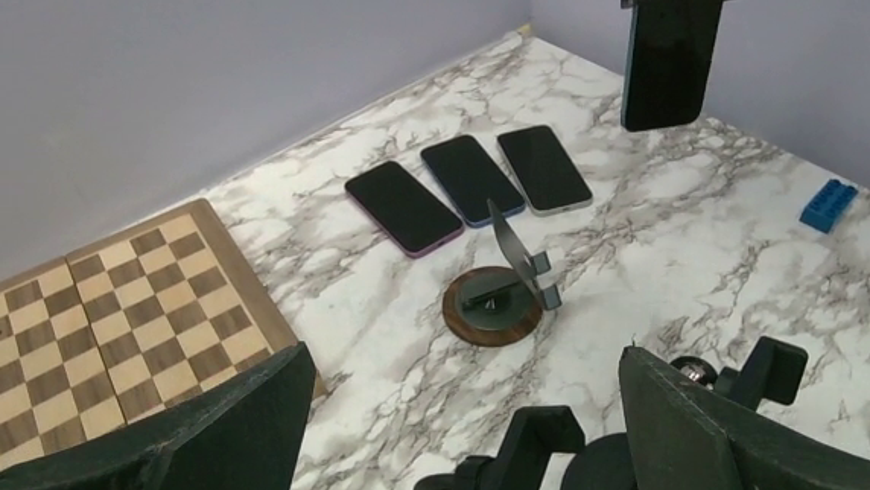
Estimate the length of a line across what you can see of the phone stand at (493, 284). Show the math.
True size ≈ 9.9 cm
Edge pixels: (450, 329), (526, 250)
Size in pixels = sqrt((526 - 450)^2 + (329 - 250)^2) = 110 px
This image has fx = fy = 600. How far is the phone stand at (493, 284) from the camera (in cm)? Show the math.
Distance from the camera = focal length * true size / size in pixels = 600 * 9.9 / 110 = 54.0 cm
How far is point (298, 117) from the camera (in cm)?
74.5
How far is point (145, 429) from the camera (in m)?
0.092
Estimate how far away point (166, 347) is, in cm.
51.3
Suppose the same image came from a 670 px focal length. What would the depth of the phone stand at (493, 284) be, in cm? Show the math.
Distance from the camera = focal length * true size / size in pixels = 670 * 9.9 / 110 = 60.3 cm
